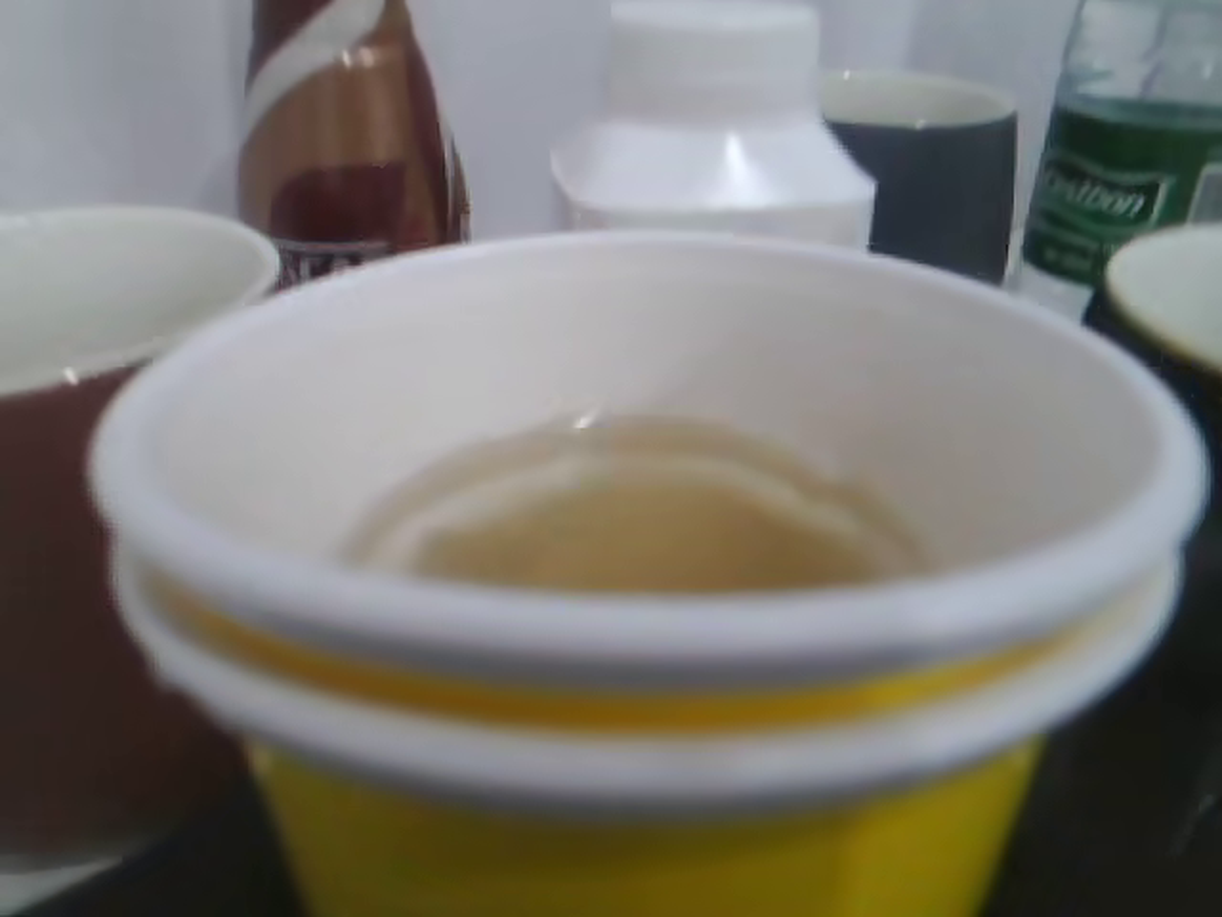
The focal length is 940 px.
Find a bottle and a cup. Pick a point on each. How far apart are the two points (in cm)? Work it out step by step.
Bottle: pixel (354, 182), depth: about 22.2 cm
Cup: pixel (936, 138), depth: about 25.2 cm
Offset across the image: about 14.8 cm
Depth offset = 25.2 - 22.2 = 3.0 cm
Total distance = sqrt(offset across the image^2 + depth offset^2) = sqrt(14.8^2 + 3.0^2) = 15.1 cm
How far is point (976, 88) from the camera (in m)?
0.289
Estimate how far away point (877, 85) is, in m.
0.302
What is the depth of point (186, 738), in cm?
14.0
